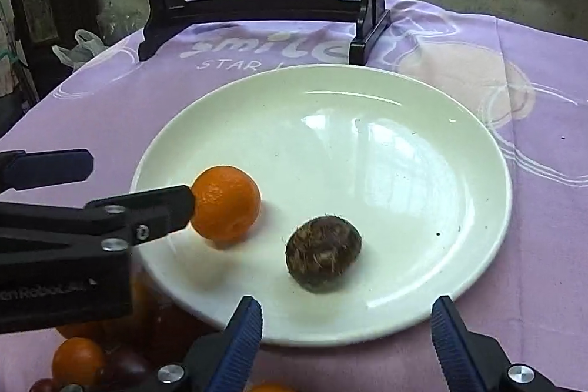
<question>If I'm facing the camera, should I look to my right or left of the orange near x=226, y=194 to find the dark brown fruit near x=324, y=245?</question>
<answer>left</answer>
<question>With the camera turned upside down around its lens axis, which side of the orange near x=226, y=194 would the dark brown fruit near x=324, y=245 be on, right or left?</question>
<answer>left</answer>
